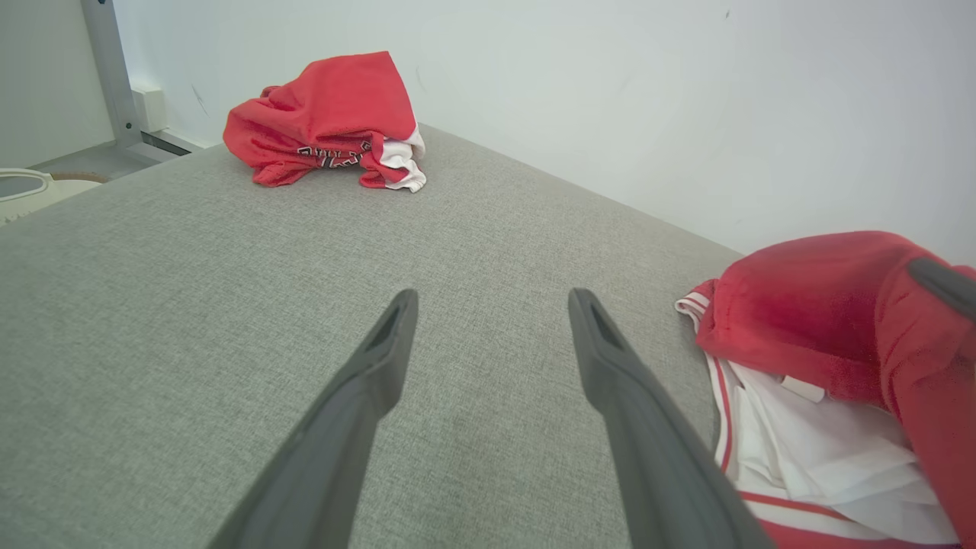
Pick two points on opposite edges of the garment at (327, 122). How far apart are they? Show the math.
True size ~ 14.8 cm
Endpoints: (227, 122), (415, 122)
Apparent size = 415 - 227 = 188 px
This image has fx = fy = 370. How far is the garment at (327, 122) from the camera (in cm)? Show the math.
Depth = focal length * true size / apparent size = 370 * 14.8 / 188 = 29.1 cm
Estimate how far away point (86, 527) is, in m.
0.12
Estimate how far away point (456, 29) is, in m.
0.56
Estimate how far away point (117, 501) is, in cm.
13.0
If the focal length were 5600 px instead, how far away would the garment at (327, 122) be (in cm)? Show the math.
Depth = focal length * true size / apparent size = 5600 * 14.8 / 188 = 440.9 cm
